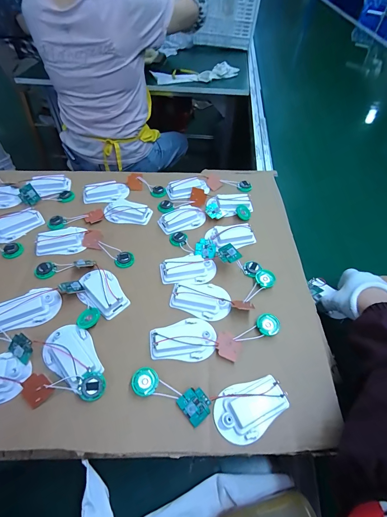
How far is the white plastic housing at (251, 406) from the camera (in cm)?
28.3
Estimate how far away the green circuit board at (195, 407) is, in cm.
28.3
